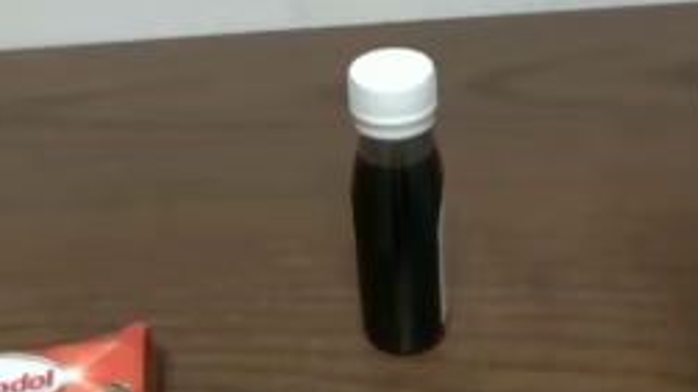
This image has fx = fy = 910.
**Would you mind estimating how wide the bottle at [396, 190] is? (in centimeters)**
3.1 centimeters

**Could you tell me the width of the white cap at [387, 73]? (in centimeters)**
2.9 centimeters

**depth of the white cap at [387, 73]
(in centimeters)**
30.3 centimeters

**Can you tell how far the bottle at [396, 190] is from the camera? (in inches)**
12.4 inches

